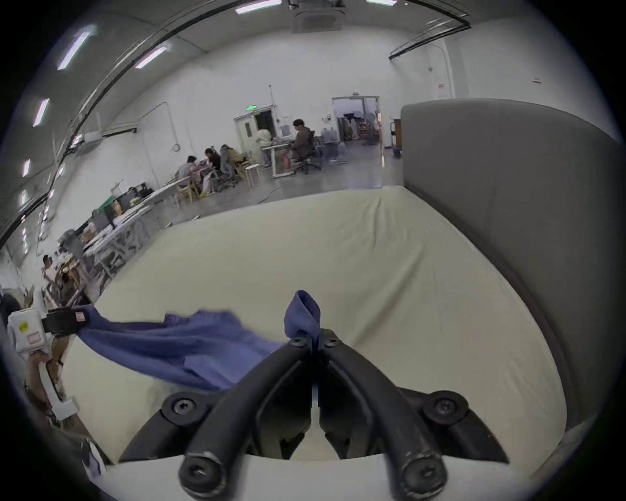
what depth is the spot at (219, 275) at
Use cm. 60.8
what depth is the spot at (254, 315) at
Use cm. 44.7
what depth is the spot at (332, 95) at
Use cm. 483.8
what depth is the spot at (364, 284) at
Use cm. 47.5
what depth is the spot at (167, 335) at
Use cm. 34.7
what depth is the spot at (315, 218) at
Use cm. 84.6
